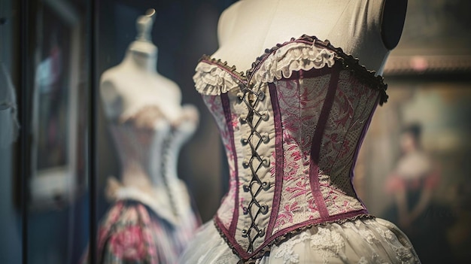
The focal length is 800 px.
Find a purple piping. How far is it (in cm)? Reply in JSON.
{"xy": [318, 143], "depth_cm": 143.7}
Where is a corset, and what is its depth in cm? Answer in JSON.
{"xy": [288, 139], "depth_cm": 145.2}
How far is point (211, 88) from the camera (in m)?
1.541
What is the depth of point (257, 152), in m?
1.479
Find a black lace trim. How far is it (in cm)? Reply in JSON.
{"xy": [317, 42], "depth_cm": 141.1}
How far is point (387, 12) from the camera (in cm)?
143.4
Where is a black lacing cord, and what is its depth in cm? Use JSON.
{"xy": [251, 163], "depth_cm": 149.1}
